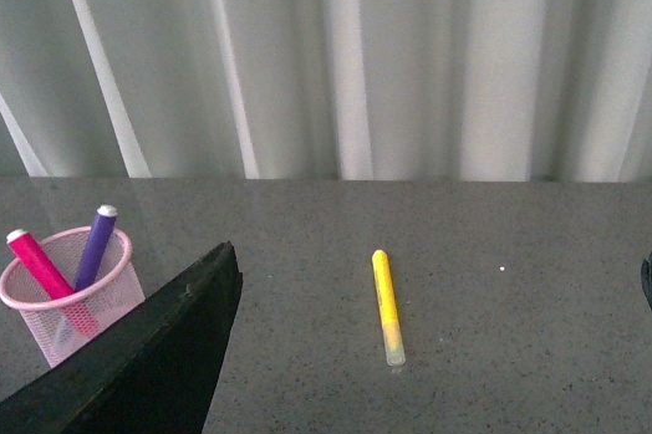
Input: What depth would a depth sensor at the camera report for the pink pen at <21, 241>?
Output: 38 centimetres
Input: What left-right shift would put the TCP in line with the pink pen at <21, 241>?
Output: 30 centimetres left
